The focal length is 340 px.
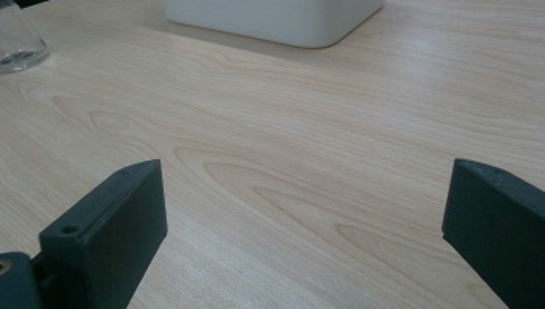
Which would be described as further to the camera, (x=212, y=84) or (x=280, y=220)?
(x=212, y=84)

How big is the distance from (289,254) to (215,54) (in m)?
0.237

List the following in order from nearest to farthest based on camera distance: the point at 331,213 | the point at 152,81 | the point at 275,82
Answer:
the point at 331,213
the point at 275,82
the point at 152,81

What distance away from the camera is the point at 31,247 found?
171mm

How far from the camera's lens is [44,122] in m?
0.263

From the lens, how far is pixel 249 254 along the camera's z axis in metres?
0.156

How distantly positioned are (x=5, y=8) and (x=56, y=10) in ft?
0.718

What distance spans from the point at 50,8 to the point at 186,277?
0.559m

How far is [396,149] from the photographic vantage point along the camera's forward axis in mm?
200

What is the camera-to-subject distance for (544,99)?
22.3 cm

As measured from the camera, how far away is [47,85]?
1.032 feet

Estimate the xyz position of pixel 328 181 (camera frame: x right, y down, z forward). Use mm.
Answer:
(31, 15, 186)

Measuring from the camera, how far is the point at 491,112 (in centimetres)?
21.8

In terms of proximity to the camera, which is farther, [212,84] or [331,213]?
[212,84]

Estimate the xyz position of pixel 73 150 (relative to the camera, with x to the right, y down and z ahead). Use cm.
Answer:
(-13.7, -0.3, 23.1)

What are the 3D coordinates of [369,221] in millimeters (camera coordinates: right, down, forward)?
(47, 33, 163)

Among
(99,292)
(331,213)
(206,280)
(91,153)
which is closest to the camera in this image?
(99,292)

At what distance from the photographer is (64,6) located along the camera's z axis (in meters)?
0.519

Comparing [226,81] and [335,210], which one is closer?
[335,210]

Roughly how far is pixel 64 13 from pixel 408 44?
48.5 centimetres

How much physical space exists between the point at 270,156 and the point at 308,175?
0.092 ft

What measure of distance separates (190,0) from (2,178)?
0.254 meters

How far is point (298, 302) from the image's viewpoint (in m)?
0.136
